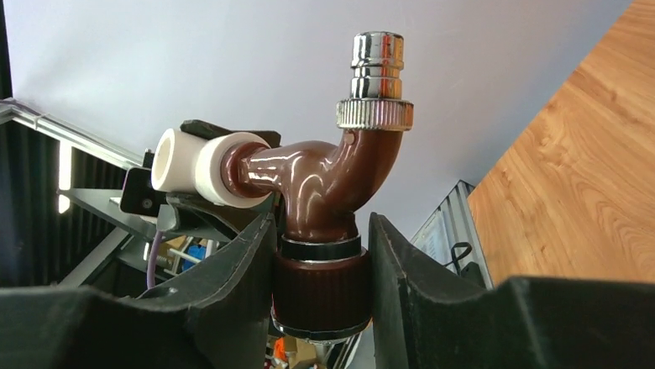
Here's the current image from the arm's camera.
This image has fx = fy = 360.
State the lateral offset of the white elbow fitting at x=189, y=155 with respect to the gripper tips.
left: 6.4 cm
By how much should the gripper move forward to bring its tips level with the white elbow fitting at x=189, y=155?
around 4.5 cm
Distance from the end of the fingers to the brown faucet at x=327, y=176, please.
around 3.2 cm
